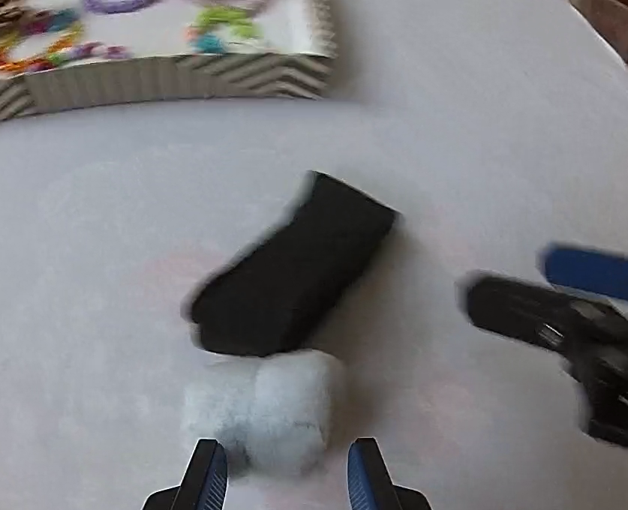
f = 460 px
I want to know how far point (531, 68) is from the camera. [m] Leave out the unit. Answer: 0.369
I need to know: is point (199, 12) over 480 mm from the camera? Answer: no
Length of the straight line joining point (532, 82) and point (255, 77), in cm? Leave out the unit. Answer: 25.3
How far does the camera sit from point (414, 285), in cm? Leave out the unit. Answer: 23.5
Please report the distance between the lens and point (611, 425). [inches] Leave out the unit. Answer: 3.2
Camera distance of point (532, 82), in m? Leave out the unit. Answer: 0.358
